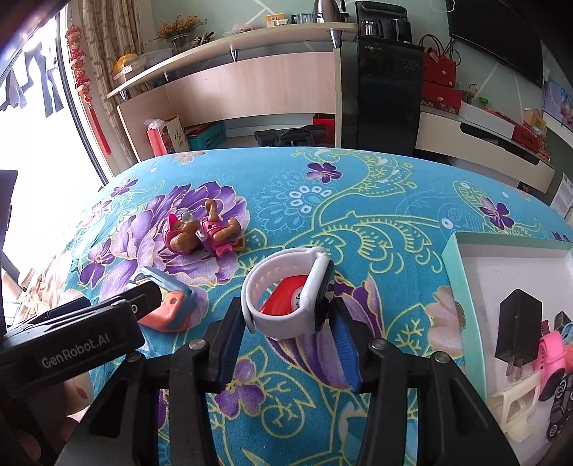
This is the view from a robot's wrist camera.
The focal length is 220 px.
Question: how far away is point 404,192 from the camera in this shot
Reply in plain English.
Answer: The camera is separated from point 404,192 by 8.7 inches.

Question: camera to point 420,368 distance pls
Reply in plain English.
Answer: Measured from the camera, point 420,368 is 2.5 inches away.

Question: how far away is point 332,124 from the camera in this shot
Reply in plain English.
Answer: The distance between the lens and point 332,124 is 45.4 inches.

Question: Tell me the distance from the viewpoint to point 223,130. Reply in plain English.
Answer: Along the camera's viewing axis, point 223,130 is 58.7 inches out.

